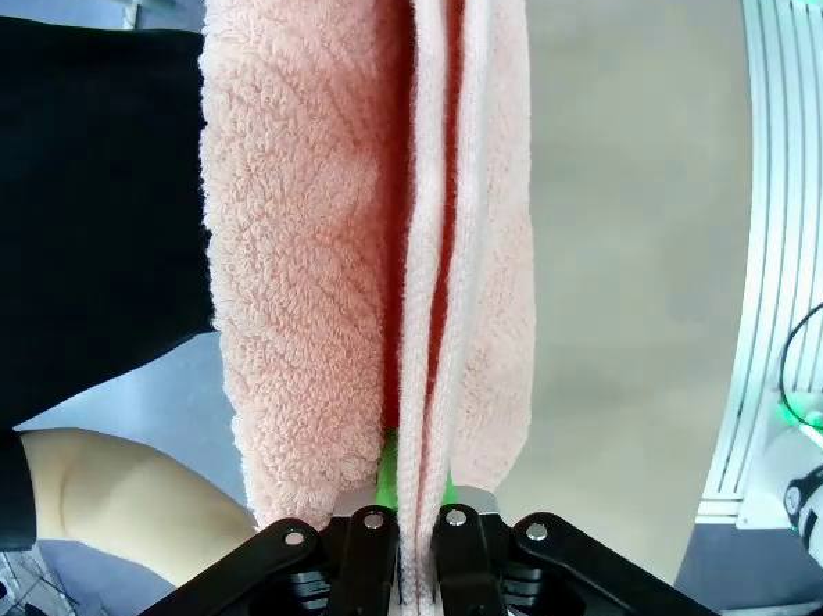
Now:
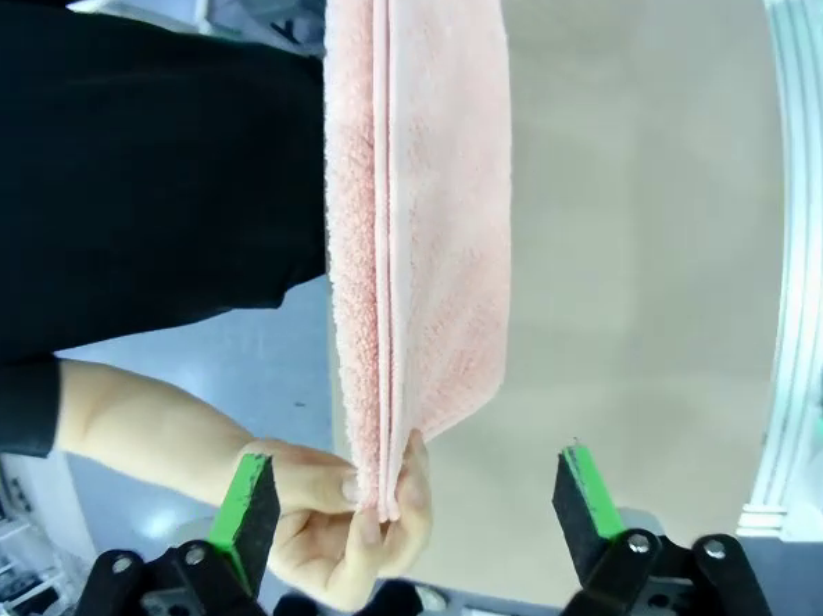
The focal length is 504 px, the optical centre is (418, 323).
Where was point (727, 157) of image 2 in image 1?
[689, 129]
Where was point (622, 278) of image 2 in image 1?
[572, 255]
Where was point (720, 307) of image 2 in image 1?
[679, 288]
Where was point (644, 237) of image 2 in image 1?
[597, 212]
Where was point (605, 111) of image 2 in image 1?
[558, 76]
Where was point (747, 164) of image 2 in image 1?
[710, 137]
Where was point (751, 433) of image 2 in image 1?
[710, 421]
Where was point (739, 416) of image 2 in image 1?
[697, 404]
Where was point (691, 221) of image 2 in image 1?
[649, 196]
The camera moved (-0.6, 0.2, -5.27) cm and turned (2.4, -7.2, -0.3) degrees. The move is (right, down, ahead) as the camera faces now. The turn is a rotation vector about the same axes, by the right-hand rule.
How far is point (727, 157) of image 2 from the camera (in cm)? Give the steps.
Match in image 1: (689, 129)
Lens distortion: too large to triangulate
Estimated depth ≈ 48.3 cm
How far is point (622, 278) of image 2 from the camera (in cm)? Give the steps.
Match in image 1: (572, 255)
Lens distortion: too large to triangulate
Estimated depth ≈ 55.5 cm
